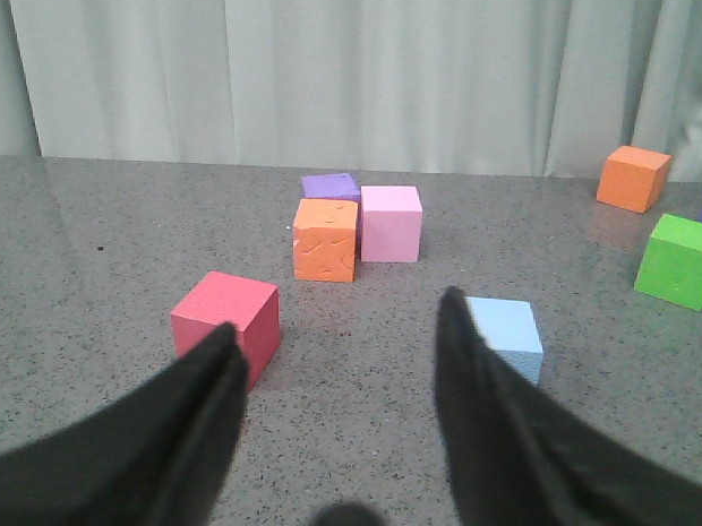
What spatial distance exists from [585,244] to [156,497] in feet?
2.049

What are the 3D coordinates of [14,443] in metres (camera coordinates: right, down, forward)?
(-0.230, 0.124, 0.389)

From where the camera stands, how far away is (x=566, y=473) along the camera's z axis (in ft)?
0.236

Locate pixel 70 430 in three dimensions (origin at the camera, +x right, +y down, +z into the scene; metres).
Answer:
(-0.036, 0.022, 0.073)

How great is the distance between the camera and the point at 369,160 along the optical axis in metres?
0.793

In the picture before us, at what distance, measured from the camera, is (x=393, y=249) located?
580 millimetres

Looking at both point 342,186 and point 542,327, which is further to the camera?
point 342,186

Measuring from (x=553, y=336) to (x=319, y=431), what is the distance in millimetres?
226

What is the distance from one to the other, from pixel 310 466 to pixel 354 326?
148 millimetres

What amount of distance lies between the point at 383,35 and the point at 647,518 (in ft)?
2.354

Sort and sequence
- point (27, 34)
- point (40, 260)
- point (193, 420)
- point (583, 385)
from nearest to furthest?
point (193, 420), point (583, 385), point (40, 260), point (27, 34)

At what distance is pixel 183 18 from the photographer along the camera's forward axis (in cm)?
70.9

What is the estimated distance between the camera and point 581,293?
0.547 metres

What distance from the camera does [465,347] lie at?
0.100 m

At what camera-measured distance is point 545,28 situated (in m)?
0.690

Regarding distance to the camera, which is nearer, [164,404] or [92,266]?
[164,404]

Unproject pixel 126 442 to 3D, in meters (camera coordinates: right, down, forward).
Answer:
(-0.029, 0.023, 0.073)

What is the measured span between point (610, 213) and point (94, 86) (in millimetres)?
707

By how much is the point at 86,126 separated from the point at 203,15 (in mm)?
244

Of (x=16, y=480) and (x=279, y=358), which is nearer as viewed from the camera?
(x=16, y=480)

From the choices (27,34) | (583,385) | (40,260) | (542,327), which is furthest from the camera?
(27,34)

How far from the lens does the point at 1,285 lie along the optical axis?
0.545m

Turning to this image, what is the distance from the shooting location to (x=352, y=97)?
0.748 m
